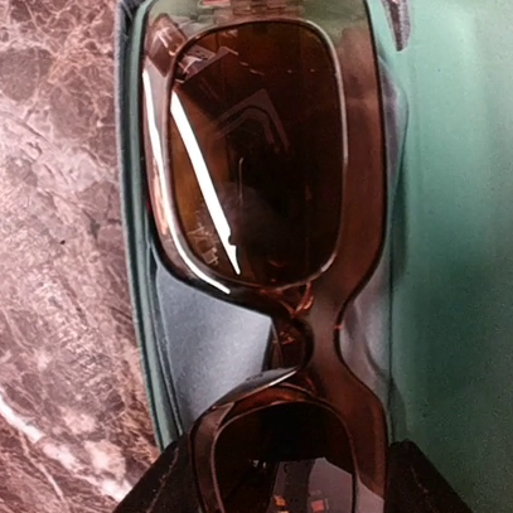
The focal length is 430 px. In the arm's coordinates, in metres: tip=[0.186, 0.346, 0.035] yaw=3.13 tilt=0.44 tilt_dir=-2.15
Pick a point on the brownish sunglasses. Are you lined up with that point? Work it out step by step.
Brownish sunglasses: pixel (276, 256)
Spot straight below the gripper: (291, 463)
Gap right in the image ≈ -0.004 m
Gap up in the image ≈ 0.050 m
Image right, in the arm's axes = (cos(yaw), sin(yaw)) = (cos(3.13), sin(3.13)) = (-1.000, 0.012)
Image up, in the arm's axes = (-sin(yaw), cos(yaw)) = (-0.012, -1.000)
Move = gap right × image right + gap up × image up = -0.004 × (-1.000, 0.012) + 0.050 × (-0.012, -1.000) = (0.003, -0.050) m
Target = tip + move = (0.186, 0.346) + (0.003, -0.050) = (0.189, 0.296) m
Length of the move = √(0.003² + (-0.050)²) = 0.050 m
Lined up (within 0.02 m)? 0.050 ≥ 0.02, so no
